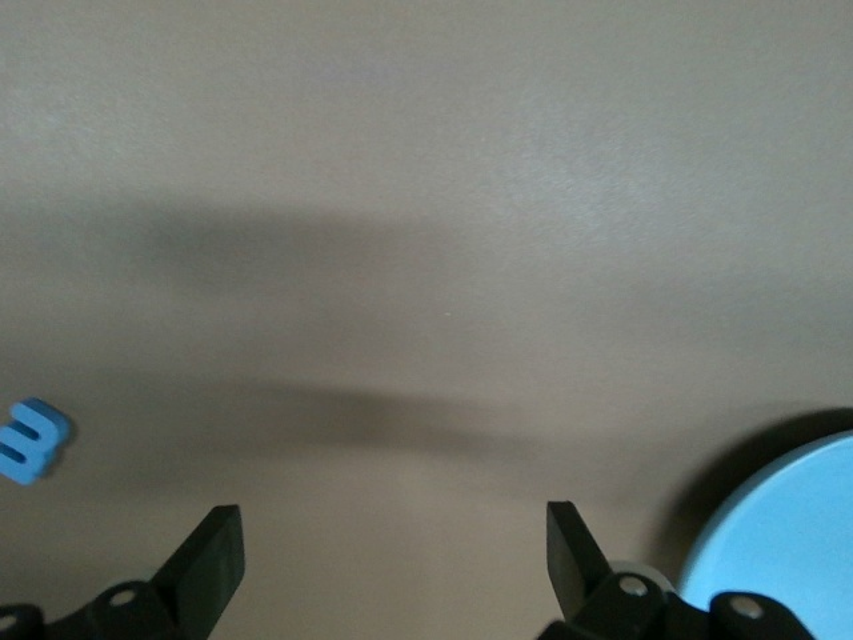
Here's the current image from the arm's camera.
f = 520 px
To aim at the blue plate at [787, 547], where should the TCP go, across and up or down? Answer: Right 7.5in, then down 2.5in.
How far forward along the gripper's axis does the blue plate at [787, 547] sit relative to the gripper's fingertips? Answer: 3.2in.
